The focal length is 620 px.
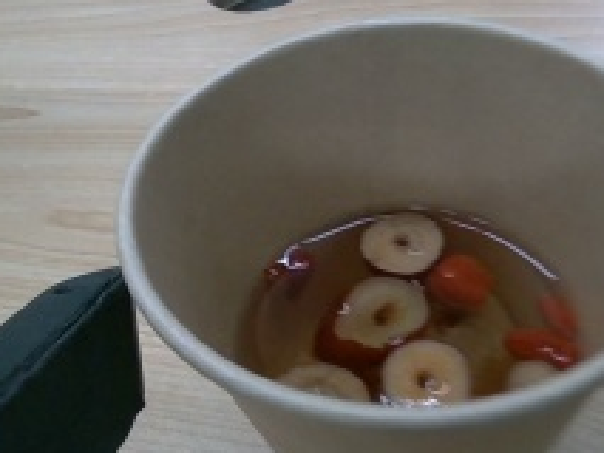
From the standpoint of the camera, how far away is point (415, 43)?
0.116 m

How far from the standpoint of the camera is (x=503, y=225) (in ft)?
0.389

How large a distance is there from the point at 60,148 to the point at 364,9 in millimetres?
140

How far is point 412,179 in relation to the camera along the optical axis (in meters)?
0.125

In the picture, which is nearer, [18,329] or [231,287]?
[18,329]

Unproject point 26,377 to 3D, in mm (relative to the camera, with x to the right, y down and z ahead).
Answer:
(-29, 16, 66)

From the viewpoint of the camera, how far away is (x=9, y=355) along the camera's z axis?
2.68 inches

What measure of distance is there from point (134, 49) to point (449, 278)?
0.209 metres

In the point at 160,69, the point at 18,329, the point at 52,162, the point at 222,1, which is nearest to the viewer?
the point at 18,329

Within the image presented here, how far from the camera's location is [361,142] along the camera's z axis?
13.1 cm

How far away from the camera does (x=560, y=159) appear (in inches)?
4.45

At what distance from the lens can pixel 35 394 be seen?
0.220 ft

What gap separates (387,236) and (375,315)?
0.018m

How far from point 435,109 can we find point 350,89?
0.71 inches

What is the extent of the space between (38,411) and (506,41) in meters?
0.095

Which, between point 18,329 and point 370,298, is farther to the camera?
point 370,298

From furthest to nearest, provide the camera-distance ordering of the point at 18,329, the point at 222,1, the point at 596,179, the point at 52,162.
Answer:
the point at 222,1
the point at 52,162
the point at 596,179
the point at 18,329

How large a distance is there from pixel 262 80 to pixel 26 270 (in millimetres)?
124

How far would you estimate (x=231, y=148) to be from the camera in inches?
4.26

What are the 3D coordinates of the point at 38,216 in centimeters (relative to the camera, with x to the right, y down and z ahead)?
(-8.6, -0.3, 21.0)

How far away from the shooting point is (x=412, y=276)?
11.7cm

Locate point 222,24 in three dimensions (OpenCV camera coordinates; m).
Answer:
(-0.035, -0.090, 0.283)

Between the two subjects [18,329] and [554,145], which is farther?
[554,145]
